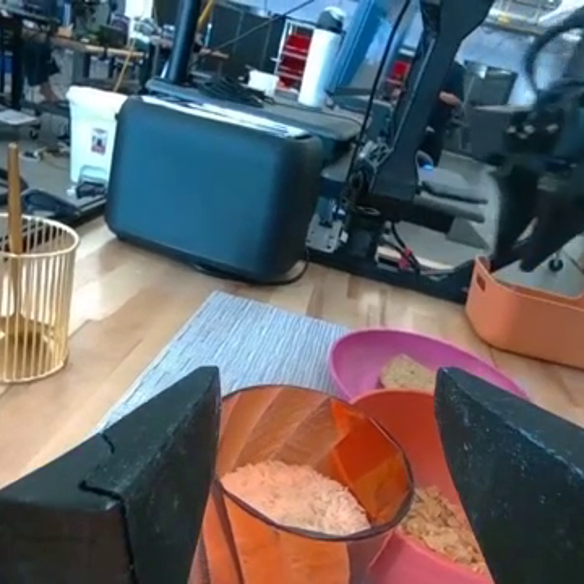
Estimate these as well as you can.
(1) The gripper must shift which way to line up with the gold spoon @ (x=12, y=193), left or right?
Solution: In this image, the gold spoon @ (x=12, y=193) sits on the gripper's left.
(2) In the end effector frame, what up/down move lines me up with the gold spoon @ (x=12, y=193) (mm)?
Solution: Aligning the fingers with the gold spoon @ (x=12, y=193), as seen in the wrist camera, takes a vertical move of 9 millimetres up.
